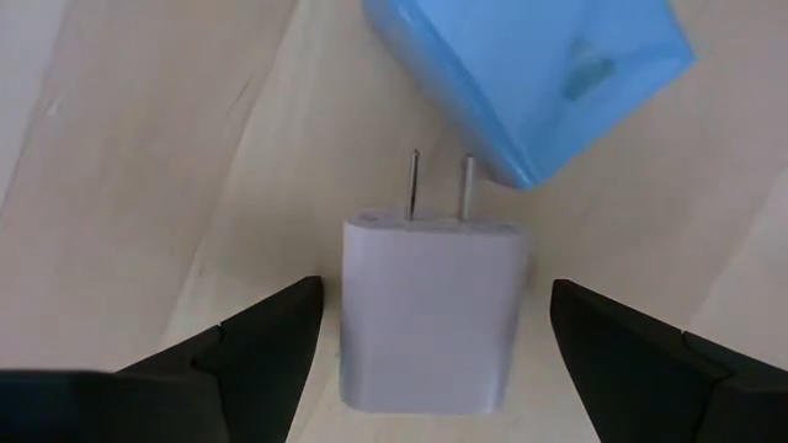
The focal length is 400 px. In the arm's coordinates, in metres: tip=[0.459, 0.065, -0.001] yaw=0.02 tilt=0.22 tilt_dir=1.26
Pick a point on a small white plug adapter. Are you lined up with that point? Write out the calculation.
Small white plug adapter: at (430, 313)
Spot straight below the gripper: (434, 295)
Offset right in the picture ≈ -0.004 m
Offset up in the picture ≈ 0.002 m
Picture right, in the arm's axes = (cos(yaw), sin(yaw)) = (cos(0.02), sin(0.02)) = (1.000, 0.020)
Picture up, in the arm's axes = (-sin(yaw), cos(yaw)) = (-0.020, 1.000)
Move = offset right × picture right + offset up × picture up = -0.004 × (1.000, 0.020) + 0.002 × (-0.020, 1.000) = (-0.004, 0.002) m
Target = tip + move = (0.459, 0.065) + (-0.004, 0.002) = (0.455, 0.067) m
Length of the move = √((-0.004)² + 0.002²) = 0.004 m
Lined up (within 0.02 m)? 0.004 < 0.02, so yes
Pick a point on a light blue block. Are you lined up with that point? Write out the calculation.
Light blue block: at (530, 74)
Spot straight below the gripper: (434, 295)
Offset right in the picture ≈ 0.013 m
Offset up in the picture ≈ 0.053 m
Picture right, in the arm's axes = (cos(yaw), sin(yaw)) = (cos(0.02), sin(0.02)) = (1.000, 0.020)
Picture up, in the arm's axes = (-sin(yaw), cos(yaw)) = (-0.020, 1.000)
Move = offset right × picture right + offset up × picture up = 0.013 × (1.000, 0.020) + 0.053 × (-0.020, 1.000) = (0.012, 0.053) m
Target = tip + move = (0.459, 0.065) + (0.012, 0.053) = (0.471, 0.118) m
Length of the move = √(0.012² + 0.053²) = 0.054 m
Lined up (within 0.02 m)? 0.054 ≥ 0.02, so no
